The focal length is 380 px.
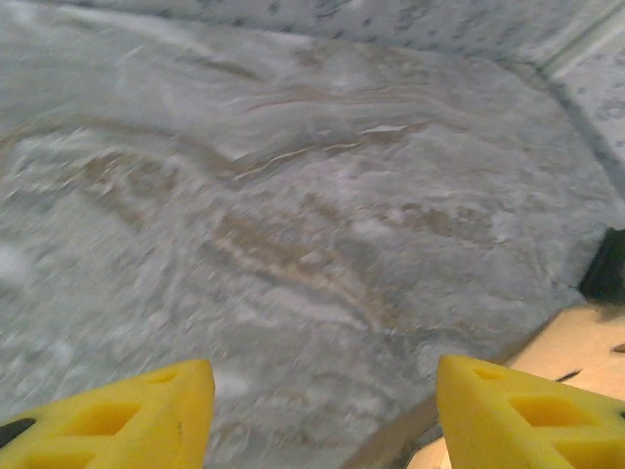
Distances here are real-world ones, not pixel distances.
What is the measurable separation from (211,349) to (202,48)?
22.0 centimetres

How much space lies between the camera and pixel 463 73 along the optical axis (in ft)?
1.615

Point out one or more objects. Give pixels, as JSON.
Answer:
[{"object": "paper box", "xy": [576, 342]}]

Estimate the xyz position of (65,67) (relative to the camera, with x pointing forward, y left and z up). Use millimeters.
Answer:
(224, 149, 99)

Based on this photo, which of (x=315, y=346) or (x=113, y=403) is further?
(x=315, y=346)

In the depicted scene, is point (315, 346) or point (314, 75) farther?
point (314, 75)

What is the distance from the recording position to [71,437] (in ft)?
0.194

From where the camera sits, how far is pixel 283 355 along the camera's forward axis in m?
0.216

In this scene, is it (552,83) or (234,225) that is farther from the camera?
(552,83)

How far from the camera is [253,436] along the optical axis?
0.190 meters

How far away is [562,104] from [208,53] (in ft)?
2.258

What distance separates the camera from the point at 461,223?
352 mm

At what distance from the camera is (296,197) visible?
26.8 centimetres

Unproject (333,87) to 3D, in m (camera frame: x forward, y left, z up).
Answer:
(0.344, -0.015, 0.133)

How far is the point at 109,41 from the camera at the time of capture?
0.810 ft

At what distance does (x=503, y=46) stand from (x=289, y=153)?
1.593 feet

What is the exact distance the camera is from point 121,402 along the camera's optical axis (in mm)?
70

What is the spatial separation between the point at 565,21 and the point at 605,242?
0.377 meters
